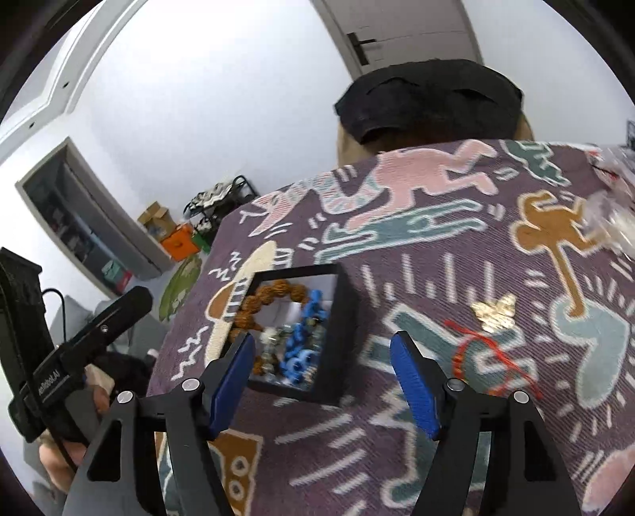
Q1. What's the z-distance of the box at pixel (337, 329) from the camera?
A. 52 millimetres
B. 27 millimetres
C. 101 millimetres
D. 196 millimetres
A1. D

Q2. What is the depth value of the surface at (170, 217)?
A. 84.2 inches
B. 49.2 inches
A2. A

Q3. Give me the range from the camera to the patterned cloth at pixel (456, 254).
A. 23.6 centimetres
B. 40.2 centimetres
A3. A

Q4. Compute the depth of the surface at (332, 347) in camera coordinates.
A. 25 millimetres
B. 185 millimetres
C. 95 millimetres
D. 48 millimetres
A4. B

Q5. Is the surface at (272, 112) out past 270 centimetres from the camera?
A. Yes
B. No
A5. B

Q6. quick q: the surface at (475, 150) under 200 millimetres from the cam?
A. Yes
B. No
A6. B

